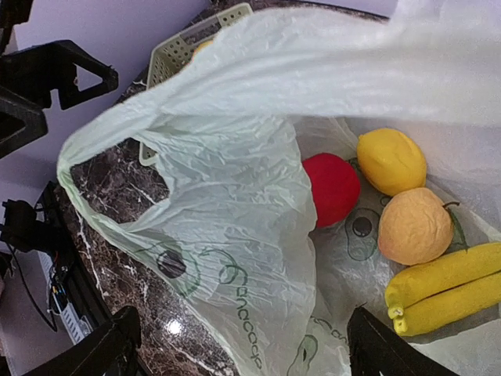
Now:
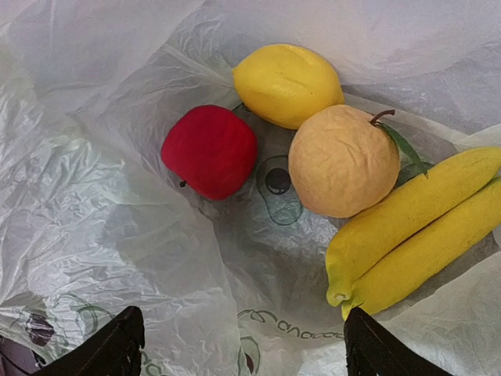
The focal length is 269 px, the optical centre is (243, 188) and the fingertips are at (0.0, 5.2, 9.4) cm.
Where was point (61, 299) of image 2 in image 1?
[213, 252]
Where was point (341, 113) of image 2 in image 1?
[428, 195]
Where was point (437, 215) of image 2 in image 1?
[463, 281]
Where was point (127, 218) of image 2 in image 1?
[292, 219]
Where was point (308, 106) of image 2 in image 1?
[404, 182]
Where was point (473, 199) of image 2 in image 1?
[491, 277]
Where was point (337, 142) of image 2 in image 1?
[423, 214]
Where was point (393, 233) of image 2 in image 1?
[432, 285]
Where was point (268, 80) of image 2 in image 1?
[386, 156]
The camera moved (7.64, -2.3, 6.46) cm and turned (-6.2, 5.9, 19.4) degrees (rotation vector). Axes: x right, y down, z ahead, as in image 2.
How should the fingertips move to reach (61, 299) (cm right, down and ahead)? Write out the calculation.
Match in image 1: (213, 252)
Lens distortion: too large to triangulate
Depth by eye ≈ 11.5 cm
Right of the camera ≈ -10.0 cm
Down from the camera ≈ 6.1 cm
Offset = (right, down, depth) - fingertips = (-10.0, 6.1, 11.5) - (0.0, 5.2, 9.4) = (-10.0, 0.9, 2.1) cm
Is that point where the fingertips would close? no
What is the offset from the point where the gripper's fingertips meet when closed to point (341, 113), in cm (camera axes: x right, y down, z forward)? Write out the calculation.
Match in image 1: (428, 195)
Lens distortion: too large to triangulate
Depth by eye ≈ 15.6 cm
Right of the camera ≈ 6.2 cm
Down from the camera ≈ -4.7 cm
Offset = (right, down, depth) - fingertips = (6.2, -4.7, 15.6) - (0.0, 5.2, 9.4) = (6.2, -9.9, 6.2) cm
Is that point where the fingertips would close? no
